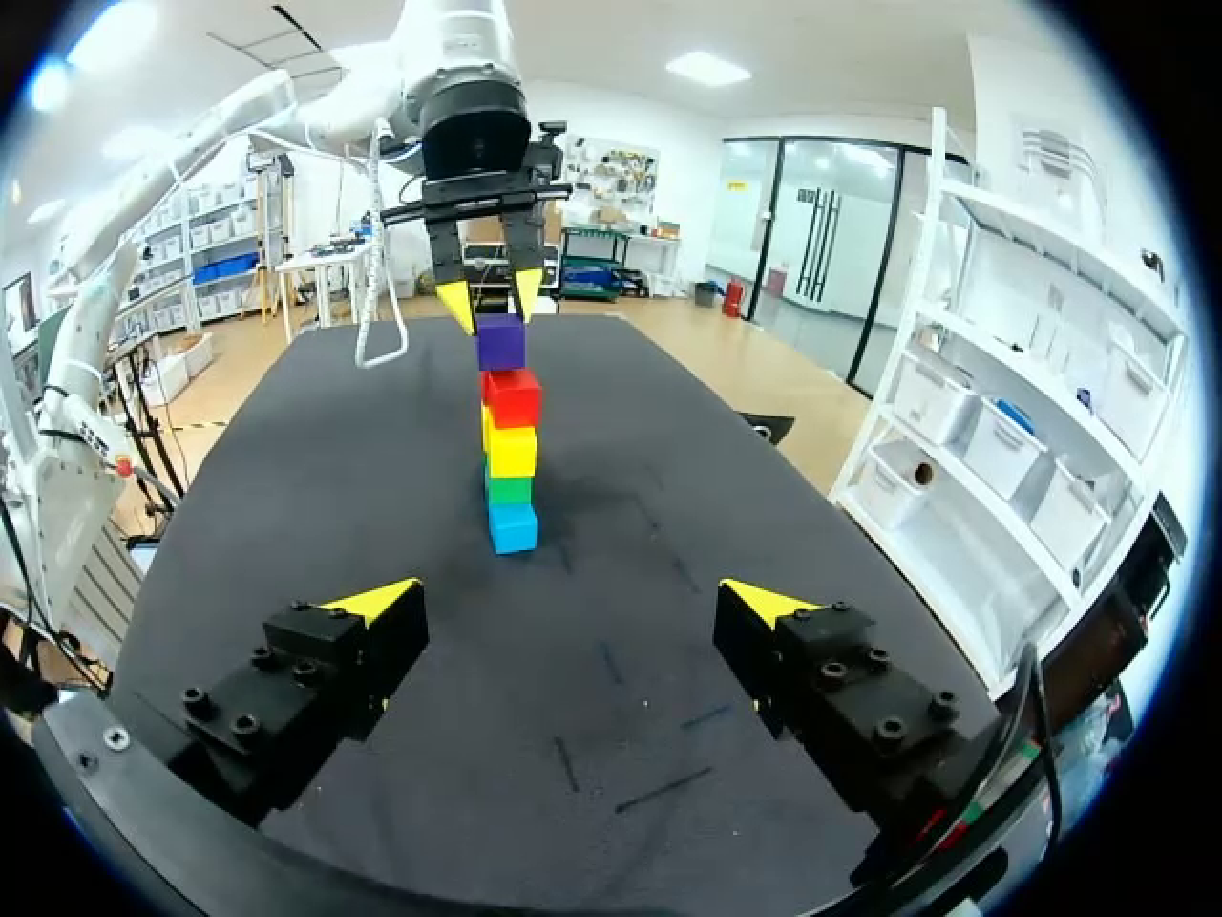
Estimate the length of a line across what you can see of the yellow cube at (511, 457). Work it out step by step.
Actual span ≈ 3.3 cm
Endpoints: (511, 428), (511, 476)
Span in the image = 476 - 428 = 48 px
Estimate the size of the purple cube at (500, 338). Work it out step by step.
Actual span ≈ 3.7 cm
Endpoints: (499, 313), (502, 369)
Span in the image = sqrt((502 - 499)^2 + (369 - 313)^2) = 56 px
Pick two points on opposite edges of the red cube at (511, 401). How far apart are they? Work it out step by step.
Actual span ≈ 3.7 cm
Endpoints: (510, 371), (513, 427)
Span in the image = sqrt((513 - 510)^2 + (427 - 371)^2) = 56 px
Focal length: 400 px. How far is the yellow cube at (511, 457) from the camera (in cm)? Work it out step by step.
Distance = focal length * actual span / span in the image = 400 * 3.3 / 48 = 27.5 cm
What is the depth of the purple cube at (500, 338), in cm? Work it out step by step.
Distance = focal length * actual span / span in the image = 400 * 3.7 / 56 = 26.4 cm
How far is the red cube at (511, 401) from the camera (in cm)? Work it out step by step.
Distance = focal length * actual span / span in the image = 400 * 3.7 / 56 = 26.4 cm
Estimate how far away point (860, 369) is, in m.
3.042
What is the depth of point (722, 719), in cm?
19.1
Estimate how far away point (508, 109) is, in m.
0.166
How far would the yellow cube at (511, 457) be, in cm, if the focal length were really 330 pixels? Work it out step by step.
Distance = focal length * actual span / span in the image = 330 * 3.3 / 48 = 22.7 cm
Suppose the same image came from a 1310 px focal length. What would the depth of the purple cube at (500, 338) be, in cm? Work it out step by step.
Distance = focal length * actual span / span in the image = 1310 * 3.7 / 56 = 86.6 cm
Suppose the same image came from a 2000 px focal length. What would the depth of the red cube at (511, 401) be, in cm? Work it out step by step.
Distance = focal length * actual span / span in the image = 2000 * 3.7 / 56 = 132.1 cm
